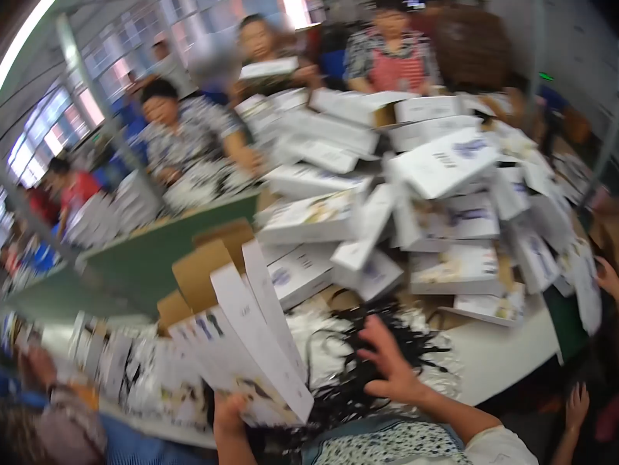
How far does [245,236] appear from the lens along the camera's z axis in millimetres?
290

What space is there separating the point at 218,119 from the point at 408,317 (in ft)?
3.351

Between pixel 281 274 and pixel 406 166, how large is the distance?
356mm

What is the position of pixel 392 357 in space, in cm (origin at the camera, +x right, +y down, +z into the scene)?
(11.8, 17.5, 28.8)

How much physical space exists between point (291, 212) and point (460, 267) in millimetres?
368

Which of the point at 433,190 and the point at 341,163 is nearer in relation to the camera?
the point at 433,190

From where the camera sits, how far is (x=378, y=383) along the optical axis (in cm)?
25.4

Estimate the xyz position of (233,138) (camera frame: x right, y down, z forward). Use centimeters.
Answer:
(-29.4, -36.5, 84.3)

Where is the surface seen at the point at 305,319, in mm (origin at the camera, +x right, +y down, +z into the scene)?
(-10, 185, 486)

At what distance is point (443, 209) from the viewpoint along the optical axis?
0.429 m

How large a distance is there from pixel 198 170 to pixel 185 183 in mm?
90

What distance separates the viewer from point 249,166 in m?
0.833

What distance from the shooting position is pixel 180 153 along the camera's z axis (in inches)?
41.99

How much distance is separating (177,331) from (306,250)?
0.379 m

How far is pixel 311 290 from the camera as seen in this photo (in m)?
0.534

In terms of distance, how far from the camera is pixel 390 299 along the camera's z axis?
487 millimetres

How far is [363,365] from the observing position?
37.6 centimetres

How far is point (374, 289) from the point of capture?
1.547 feet

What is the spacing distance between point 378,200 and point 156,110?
3.448ft
